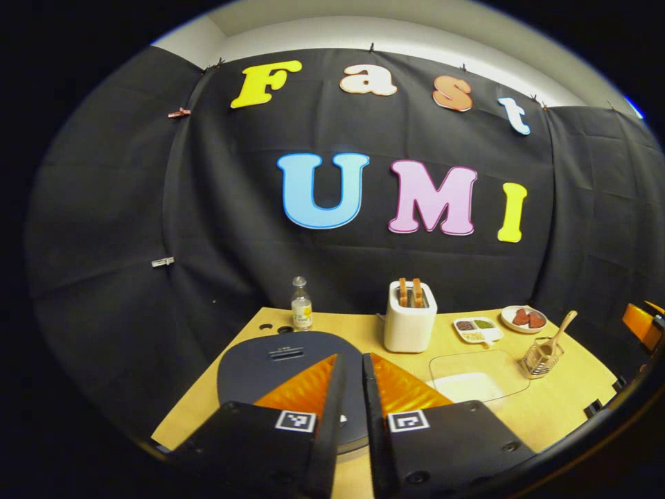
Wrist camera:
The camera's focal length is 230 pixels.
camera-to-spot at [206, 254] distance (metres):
0.782
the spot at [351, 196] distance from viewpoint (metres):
0.708
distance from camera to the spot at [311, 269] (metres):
0.756
